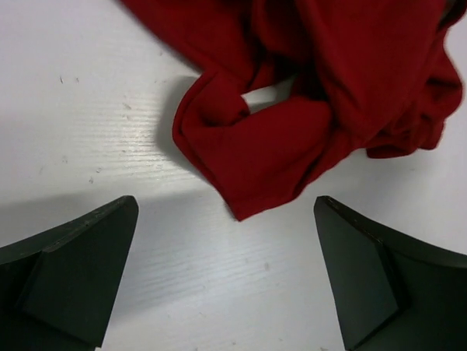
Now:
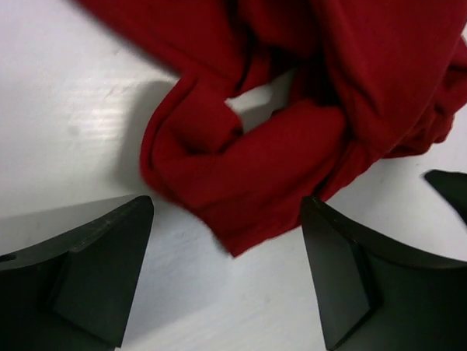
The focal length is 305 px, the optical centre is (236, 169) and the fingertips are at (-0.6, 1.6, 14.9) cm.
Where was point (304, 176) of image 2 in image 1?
[298, 154]
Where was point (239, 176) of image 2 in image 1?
[244, 145]
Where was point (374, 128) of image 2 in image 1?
[355, 119]
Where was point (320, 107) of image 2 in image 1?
[311, 101]
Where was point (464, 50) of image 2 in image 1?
[447, 68]
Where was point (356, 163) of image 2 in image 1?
[340, 148]
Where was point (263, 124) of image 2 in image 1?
[265, 110]
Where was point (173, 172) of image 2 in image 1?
[196, 137]
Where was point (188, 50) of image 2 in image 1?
[211, 55]
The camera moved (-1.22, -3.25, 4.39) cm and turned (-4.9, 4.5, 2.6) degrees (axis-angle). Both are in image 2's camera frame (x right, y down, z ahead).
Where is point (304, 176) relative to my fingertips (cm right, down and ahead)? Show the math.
In image 1: (298, 154)
Lens distortion: small
Without the rotation = (298, 154) rotated by (4.9, -4.5, -2.6) degrees = (272, 126)
Shift in y = 126 - 176 = -50 px
Pixels from centre = 126 - 169 = -43 px
Depth = (focal length * move down - pixels from centre * move ahead) / shift = (305 * (-3.25) - (-43) * 4.39) / (-50) = (-991.25 - (-188.77)) / (-50) = -802.48 / (-50) = 16.0 cm
Right of the camera = (x - centre x) * depth / focal length = (304 - 236) * 16.0 / 305 = 3.6 cm
Down from the camera = (y - centre y) * depth / focal length = (176 - 169) * 16.0 / 305 = 0.4 cm
From the fingertips = (right, down, depth) - fingertips = (3.6, 0.4, 16.0) - (-0.6, 1.6, 14.9) = (4.2, -1.2, 1.1) cm
Between the fingers? no
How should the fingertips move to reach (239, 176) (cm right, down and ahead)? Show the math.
In image 1: (244, 145)
Lens distortion: small
Without the rotation = (244, 145) rotated by (4.9, -4.5, -2.6) degrees = (218, 119)
Shift in y = 119 - 176 = -57 px
Pixels from centre = 119 - 169 = -50 px
Depth = (focal length * move down - pixels from centre * move ahead) / shift = (305 * (-3.25) - (-50) * 4.39) / (-57) = (-991.25 - (-219.5)) / (-57) = -771.75 / (-57) = 13.5 cm
Right of the camera = (x - centre x) * depth / focal length = (239 - 236) * 13.5 / 305 = 0.1 cm
Down from the camera = (y - centre y) * depth / focal length = (176 - 169) * 13.5 / 305 = 0.3 cm
From the fingertips = (right, down, depth) - fingertips = (0.1, 0.3, 13.5) - (-0.6, 1.6, 14.9) = (0.7, -1.3, -1.4) cm
Between the fingers? no
